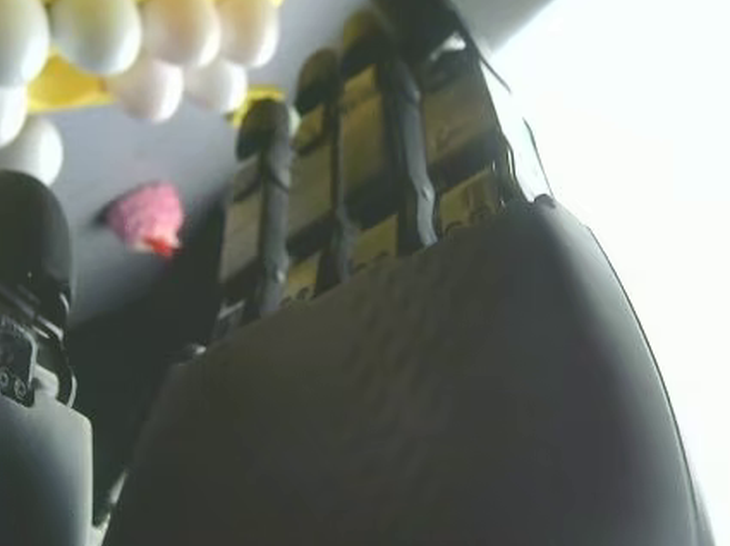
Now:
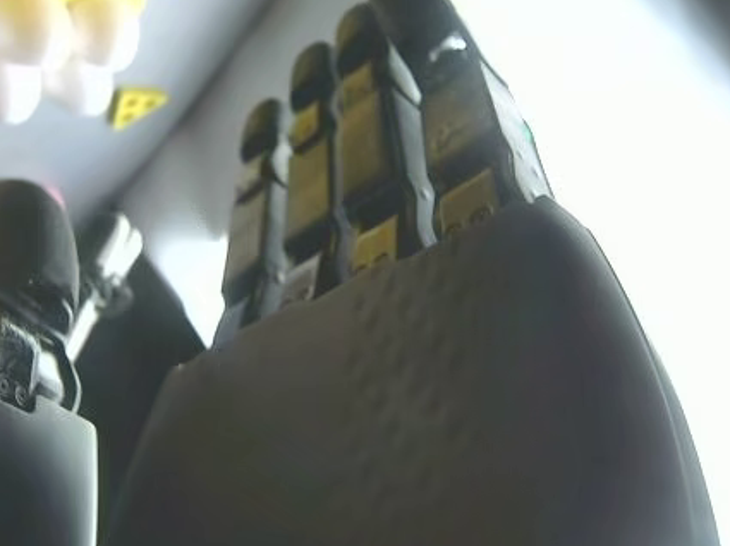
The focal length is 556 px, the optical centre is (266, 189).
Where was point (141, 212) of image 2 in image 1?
hidden
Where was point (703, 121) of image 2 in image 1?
out of view
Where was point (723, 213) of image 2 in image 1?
out of view
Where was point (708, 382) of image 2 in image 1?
out of view
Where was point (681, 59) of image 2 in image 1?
out of view
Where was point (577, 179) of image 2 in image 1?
out of view
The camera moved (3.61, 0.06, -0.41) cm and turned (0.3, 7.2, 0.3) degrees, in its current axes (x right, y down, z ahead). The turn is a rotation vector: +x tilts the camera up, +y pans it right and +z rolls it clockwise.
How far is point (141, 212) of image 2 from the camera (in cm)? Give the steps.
In image 1: hidden, so can't triangulate
Estimated depth ≈ 60.7 cm
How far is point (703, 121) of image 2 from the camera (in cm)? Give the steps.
In image 1: out of view, so can't triangulate
Estimated depth ≈ 30.4 cm
